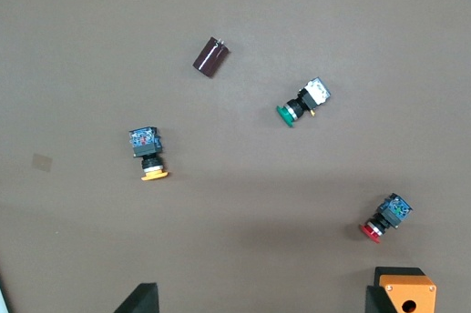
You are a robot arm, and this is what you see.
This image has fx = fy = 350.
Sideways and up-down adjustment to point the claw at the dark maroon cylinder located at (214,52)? 9 cm to the left, then 18 cm up.
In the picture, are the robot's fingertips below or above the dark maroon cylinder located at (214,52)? Below.
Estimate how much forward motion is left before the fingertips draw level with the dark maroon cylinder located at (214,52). Approximately 37 cm.
